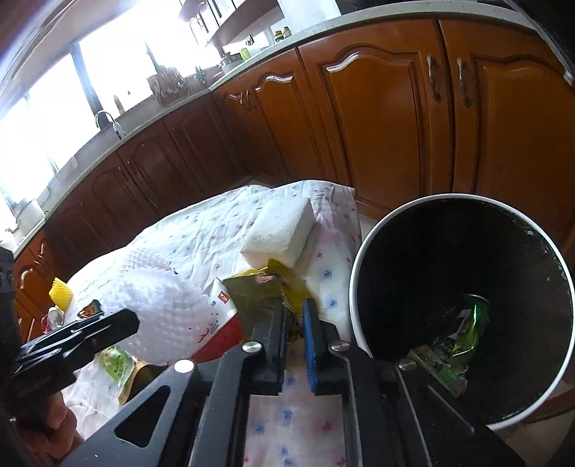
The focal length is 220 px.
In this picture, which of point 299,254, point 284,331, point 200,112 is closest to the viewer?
point 284,331

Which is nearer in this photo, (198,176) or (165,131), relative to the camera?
(165,131)

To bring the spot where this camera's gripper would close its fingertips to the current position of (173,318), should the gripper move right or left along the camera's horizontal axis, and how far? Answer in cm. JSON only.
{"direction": "left", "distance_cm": 7.9}

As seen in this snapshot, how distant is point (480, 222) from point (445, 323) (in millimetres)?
136

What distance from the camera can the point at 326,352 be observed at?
7.8cm

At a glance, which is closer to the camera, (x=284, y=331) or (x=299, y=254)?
(x=284, y=331)

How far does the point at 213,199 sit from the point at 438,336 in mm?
525

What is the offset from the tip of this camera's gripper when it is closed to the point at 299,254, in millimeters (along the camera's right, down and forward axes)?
(6, -29, 69)

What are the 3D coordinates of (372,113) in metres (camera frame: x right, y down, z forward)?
(0.218, -0.362, 0.496)

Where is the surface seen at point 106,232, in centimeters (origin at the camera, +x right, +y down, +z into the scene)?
(-118.5, -8.7, 103.8)

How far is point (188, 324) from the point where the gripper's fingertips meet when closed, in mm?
73

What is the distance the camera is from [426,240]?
0.184 meters

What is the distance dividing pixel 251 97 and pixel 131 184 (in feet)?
2.882

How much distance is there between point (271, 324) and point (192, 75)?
188.3 centimetres

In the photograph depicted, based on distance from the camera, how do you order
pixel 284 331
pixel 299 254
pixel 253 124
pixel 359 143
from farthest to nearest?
pixel 253 124
pixel 359 143
pixel 299 254
pixel 284 331

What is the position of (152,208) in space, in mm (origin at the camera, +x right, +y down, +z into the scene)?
(-894, -244, 1197)

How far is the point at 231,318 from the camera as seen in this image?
148 mm

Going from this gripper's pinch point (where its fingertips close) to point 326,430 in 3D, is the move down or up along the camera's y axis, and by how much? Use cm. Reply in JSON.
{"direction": "down", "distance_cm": 7.2}

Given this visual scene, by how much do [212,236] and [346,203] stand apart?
7.16 inches

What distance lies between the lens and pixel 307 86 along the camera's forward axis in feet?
1.915

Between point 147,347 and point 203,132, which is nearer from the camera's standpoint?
point 147,347

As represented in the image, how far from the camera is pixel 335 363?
0.075 meters

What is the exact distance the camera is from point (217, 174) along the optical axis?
136.9 cm

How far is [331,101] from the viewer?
1.868 feet

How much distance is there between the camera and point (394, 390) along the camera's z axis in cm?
6.0

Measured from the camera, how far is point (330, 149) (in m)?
0.737

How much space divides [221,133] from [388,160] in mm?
1119
